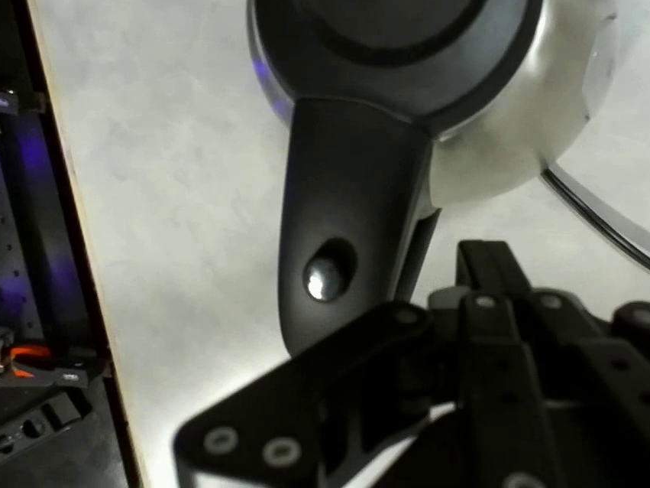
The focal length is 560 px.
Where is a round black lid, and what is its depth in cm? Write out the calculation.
Pixel: (395, 20)
Edges: (257, 35), (533, 35)
Size in the image = 533 - 257 = 276 px
Actual size ≈ 7.9 cm
Depth = focal length * actual size / size in the image = 560 * 7.9 / 276 = 16.0 cm
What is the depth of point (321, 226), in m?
0.165
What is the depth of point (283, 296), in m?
0.177
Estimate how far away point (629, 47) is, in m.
0.345
